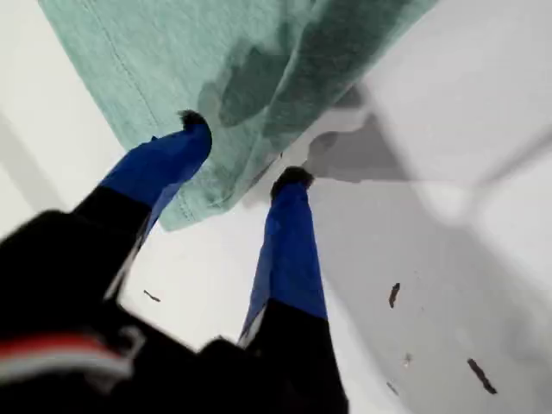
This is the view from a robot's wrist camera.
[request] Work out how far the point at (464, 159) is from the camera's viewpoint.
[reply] 117 millimetres
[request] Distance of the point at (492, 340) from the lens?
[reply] 145 millimetres
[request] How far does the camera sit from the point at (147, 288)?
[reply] 232 millimetres
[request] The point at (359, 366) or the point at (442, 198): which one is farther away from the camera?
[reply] the point at (359, 366)
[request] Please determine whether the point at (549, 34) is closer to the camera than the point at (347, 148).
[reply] yep
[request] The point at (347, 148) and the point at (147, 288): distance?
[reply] 149 millimetres
